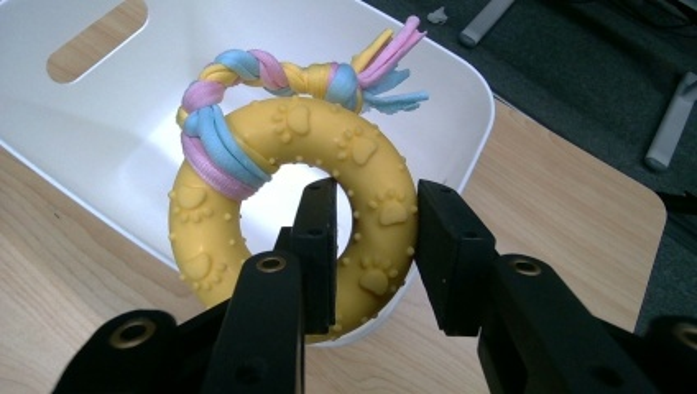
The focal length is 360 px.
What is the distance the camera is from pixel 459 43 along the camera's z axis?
1.21 m

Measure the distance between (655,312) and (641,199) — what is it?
851 millimetres

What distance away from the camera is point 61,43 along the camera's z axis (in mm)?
225

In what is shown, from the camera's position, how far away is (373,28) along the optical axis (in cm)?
22.9

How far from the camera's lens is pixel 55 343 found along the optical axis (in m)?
0.26

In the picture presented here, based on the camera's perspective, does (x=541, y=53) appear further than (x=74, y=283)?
Yes

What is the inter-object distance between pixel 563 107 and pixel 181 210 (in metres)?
1.34

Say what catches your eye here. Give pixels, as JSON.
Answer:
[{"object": "yellow ring toy", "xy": [288, 214]}]

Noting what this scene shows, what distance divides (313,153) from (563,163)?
356 mm

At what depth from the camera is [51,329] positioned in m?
0.26

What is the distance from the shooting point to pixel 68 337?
0.26 m

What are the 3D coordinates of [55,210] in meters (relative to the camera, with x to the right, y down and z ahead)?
(-0.245, 0.012, 0.297)

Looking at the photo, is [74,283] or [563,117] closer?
[74,283]

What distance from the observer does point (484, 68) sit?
3.885 ft

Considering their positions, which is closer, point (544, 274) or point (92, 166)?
point (544, 274)

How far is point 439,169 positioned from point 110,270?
26.9cm

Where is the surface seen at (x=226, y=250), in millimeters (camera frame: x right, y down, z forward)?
(-32, 14, 94)

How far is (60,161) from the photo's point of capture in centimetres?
24.8
